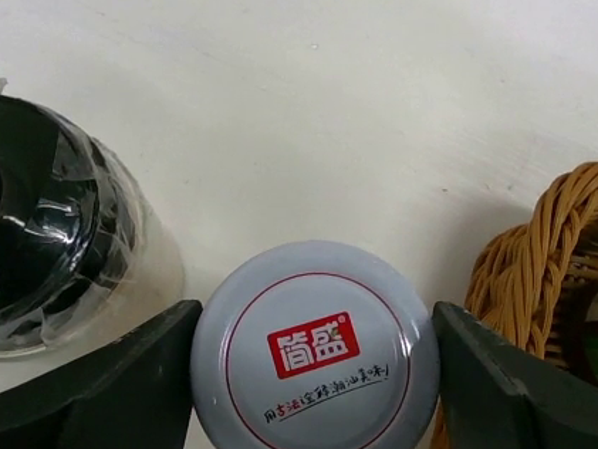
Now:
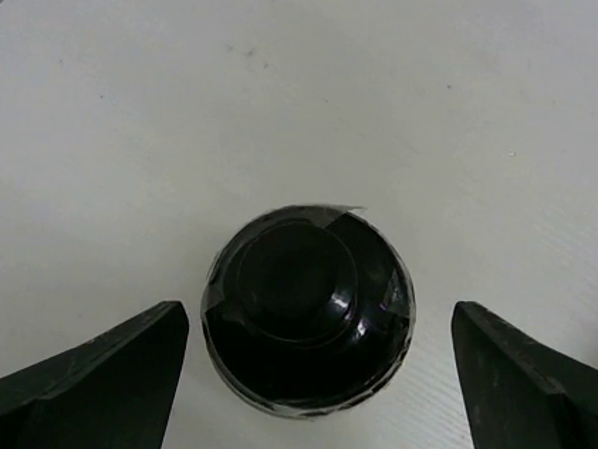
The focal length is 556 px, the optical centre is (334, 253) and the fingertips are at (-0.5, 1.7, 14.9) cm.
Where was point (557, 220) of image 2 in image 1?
[371, 108]
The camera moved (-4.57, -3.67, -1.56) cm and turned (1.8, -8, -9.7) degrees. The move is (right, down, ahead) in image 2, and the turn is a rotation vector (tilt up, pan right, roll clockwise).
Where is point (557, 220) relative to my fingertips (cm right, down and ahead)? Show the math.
Same point in image 1: (371, 108)
Lens distortion: small
With the camera's turn undone = (371, 108) rotated by (-1.8, 8, 9.7) degrees = (472, 138)
Disparity in x = 472 - 557 = -85 px
Pixels from centre = 472 - 334 = 138 px
Depth = (focal length · move right - pixels from centre · move ahead) / disparity = (556 · (-4.57) - 138 · (-1.56)) / (-85) = (-2540.92 - (-215.28)) / (-85) = -2325.64 / (-85) = 27.4 cm
Right of the camera = (x - centre x) · depth / focal length = (557 - 334) · 27.4 / 556 = 11.0 cm
Down from the camera = (y - centre y) · depth / focal length = (220 - 253) · 27.4 / 556 = -1.6 cm
Offset = (right, down, depth) - fingertips = (11.0, -1.6, 27.4) - (-0.5, 1.7, 14.9) = (11.5, -3.3, 12.5) cm
Between the fingers? no
